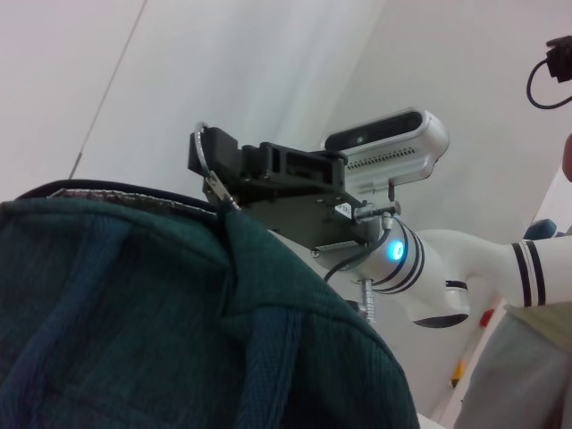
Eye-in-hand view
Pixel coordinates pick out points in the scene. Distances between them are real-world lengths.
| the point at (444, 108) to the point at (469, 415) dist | 0.91 metres |
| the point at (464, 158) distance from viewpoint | 1.57 metres |
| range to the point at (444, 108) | 1.57 metres |
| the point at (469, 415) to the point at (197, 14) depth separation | 0.25 metres |
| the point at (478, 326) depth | 1.58 metres |
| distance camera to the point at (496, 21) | 1.54 metres |
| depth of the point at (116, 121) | 0.66 metres |
